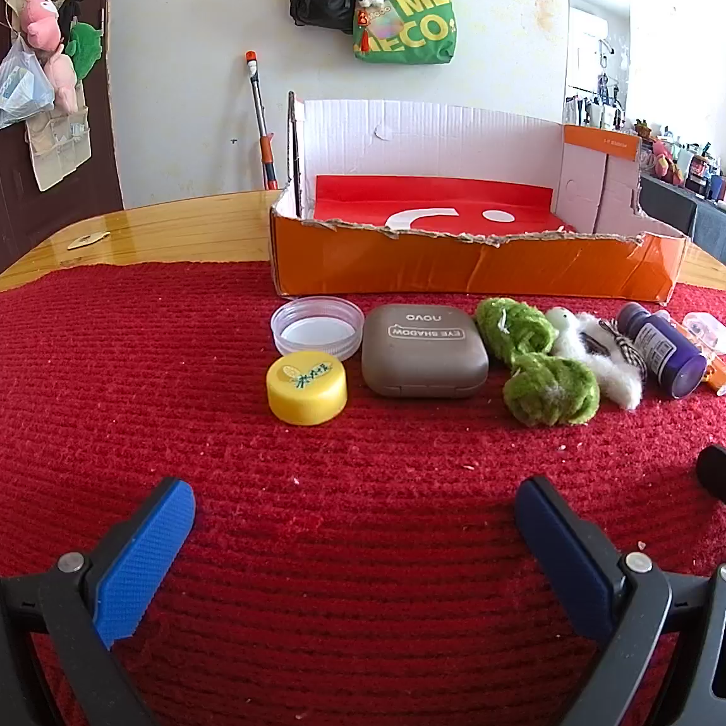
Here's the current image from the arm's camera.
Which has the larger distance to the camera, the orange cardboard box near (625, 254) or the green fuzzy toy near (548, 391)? the orange cardboard box
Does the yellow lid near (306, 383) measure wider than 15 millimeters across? yes
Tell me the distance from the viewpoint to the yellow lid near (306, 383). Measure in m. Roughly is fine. 0.14 meters
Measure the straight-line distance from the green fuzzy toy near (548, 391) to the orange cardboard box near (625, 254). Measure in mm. 131 millimeters
